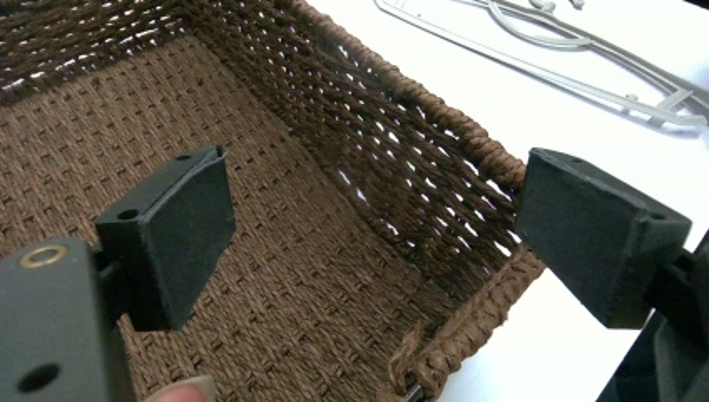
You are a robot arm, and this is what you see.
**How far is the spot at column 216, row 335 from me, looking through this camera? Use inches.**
Roughly 8.0 in

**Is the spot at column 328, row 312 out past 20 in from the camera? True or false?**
False

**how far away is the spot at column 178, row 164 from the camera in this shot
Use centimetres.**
Roughly 8.5 cm

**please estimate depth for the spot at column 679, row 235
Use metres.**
Roughly 0.064 m

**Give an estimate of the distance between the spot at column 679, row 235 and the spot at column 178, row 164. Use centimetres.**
Roughly 10.3 cm

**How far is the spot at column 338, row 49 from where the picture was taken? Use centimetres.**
Roughly 18.1 cm

